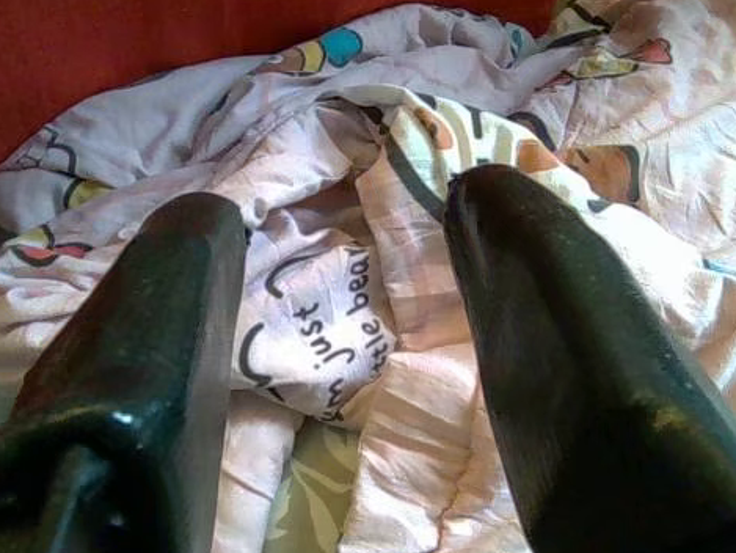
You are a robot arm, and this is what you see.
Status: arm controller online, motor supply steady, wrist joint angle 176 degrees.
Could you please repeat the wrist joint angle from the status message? 176 degrees
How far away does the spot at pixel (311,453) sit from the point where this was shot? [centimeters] 35.2 cm
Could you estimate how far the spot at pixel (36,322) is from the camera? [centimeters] 29.8 cm
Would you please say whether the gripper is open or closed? The gripper is open, with a wide gap between its two fingers.
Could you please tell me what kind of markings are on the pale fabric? The pale fabric has cartoon-like printed drawings and some dark handwritten-style lettering.
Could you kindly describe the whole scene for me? Two dark gripper fingers reach in from the bottom of the view over a rumpled heap of pale printed cloth. A red surface is visible at the top left, and a patch of green fabric with a leafy pattern shows beneath the cloth.
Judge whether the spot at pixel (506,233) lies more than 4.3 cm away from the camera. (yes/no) Yes
